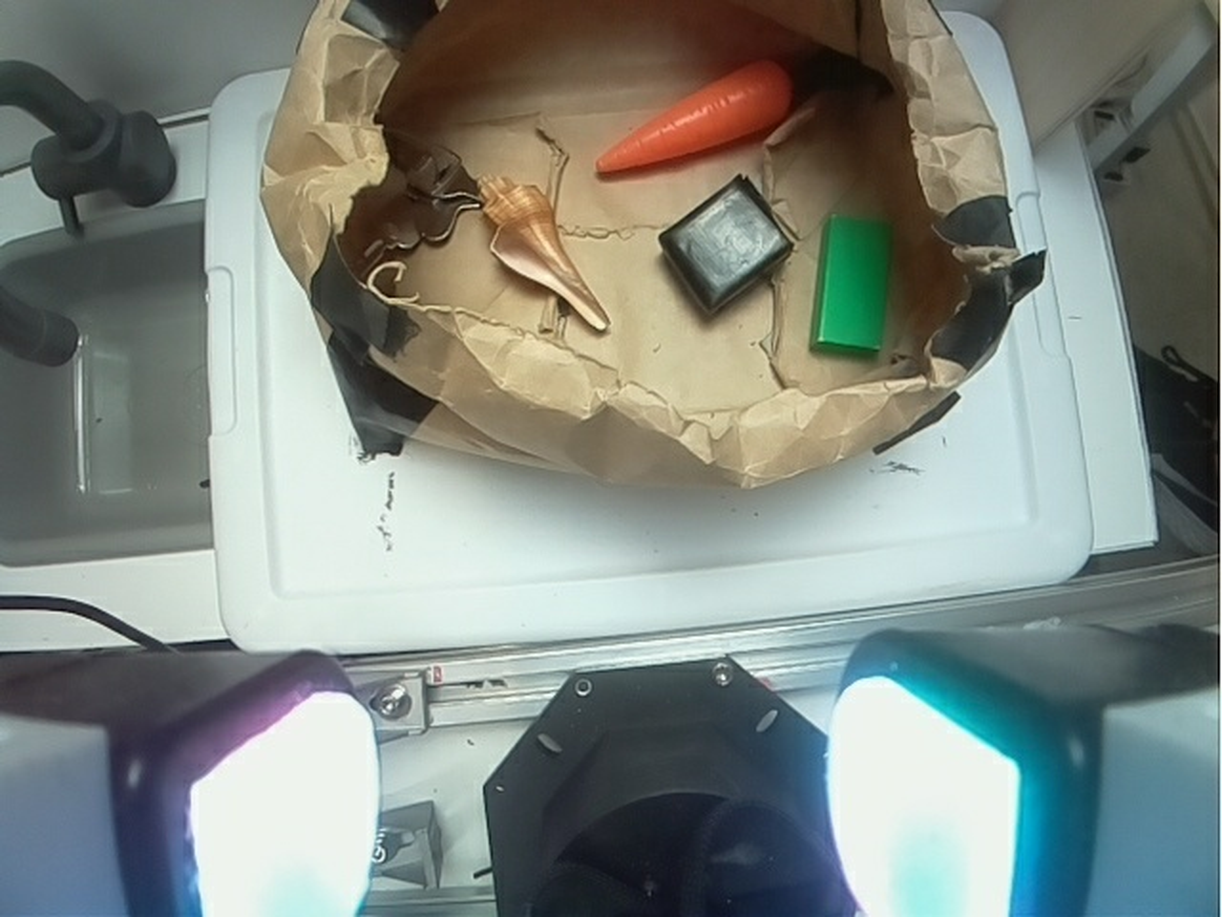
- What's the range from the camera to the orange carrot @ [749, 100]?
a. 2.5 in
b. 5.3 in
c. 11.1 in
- c
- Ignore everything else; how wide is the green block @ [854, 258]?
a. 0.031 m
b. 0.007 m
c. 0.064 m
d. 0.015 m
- a
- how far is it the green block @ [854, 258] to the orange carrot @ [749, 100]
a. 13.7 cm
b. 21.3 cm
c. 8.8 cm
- c
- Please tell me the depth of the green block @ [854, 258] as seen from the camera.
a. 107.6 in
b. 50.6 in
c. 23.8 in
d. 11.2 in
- d
